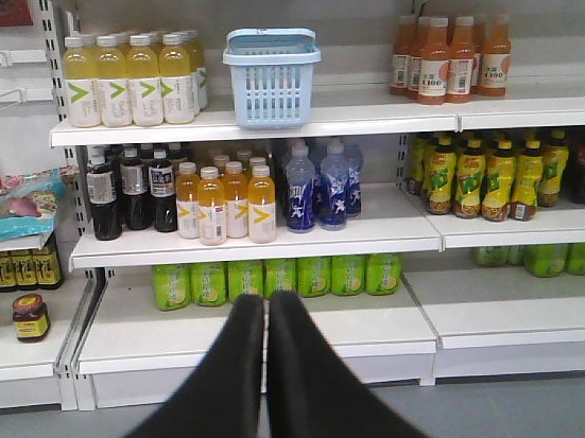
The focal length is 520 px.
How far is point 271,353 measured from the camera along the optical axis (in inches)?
4.47

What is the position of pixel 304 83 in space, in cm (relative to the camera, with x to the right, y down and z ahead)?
(2.3, -27.6, 105.9)

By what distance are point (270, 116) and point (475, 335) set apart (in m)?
0.773

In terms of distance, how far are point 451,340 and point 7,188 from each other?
124.5cm

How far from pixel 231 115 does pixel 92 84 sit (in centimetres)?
31.4

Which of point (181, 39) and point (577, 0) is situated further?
point (577, 0)

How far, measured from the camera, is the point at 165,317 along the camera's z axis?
1.423 metres

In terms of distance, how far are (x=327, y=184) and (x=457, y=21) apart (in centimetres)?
48.5

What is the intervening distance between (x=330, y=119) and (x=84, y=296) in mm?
884

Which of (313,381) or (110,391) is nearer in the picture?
(313,381)

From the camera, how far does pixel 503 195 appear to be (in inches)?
52.95

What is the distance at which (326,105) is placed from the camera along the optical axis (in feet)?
4.246

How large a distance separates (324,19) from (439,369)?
976mm

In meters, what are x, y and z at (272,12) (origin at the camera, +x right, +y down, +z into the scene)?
(-0.054, -0.552, 1.379)

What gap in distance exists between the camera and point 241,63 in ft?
3.322

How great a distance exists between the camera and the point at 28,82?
134.1 cm

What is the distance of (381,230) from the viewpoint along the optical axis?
134.1cm

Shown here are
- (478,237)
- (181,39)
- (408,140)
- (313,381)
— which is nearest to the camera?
(313,381)

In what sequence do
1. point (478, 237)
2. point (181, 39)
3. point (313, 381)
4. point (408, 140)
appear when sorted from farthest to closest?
point (408, 140) → point (478, 237) → point (181, 39) → point (313, 381)

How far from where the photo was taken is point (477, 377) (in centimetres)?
144.0

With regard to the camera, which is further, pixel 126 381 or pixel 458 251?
pixel 458 251

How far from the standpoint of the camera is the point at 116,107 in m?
1.086

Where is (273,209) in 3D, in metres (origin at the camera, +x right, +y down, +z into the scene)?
(-0.046, -0.022, 1.241)
